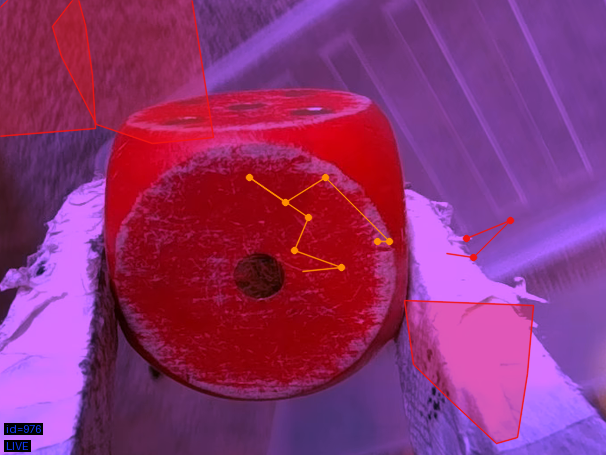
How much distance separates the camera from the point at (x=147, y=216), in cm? 9.0 centimetres
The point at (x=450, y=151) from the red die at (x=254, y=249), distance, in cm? 23.1 centimetres
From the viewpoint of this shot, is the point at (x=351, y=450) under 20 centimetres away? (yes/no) no
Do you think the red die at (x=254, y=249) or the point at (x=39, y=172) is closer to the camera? the red die at (x=254, y=249)
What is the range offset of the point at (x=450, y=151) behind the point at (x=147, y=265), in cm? 21.3 centimetres
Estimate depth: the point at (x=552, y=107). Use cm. 29.9 centimetres
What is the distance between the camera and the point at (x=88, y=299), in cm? 9.1 centimetres
